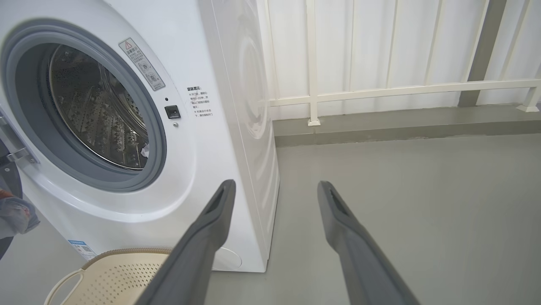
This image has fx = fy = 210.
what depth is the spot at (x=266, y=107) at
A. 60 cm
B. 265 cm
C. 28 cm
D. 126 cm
A
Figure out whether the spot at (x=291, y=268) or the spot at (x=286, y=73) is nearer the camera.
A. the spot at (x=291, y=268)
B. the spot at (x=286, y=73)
A
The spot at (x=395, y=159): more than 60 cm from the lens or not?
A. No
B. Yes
B
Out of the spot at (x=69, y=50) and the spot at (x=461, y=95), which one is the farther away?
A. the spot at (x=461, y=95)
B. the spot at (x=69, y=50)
A
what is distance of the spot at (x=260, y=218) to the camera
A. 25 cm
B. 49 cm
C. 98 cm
B
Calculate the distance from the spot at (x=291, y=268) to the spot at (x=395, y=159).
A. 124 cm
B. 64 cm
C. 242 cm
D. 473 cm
B
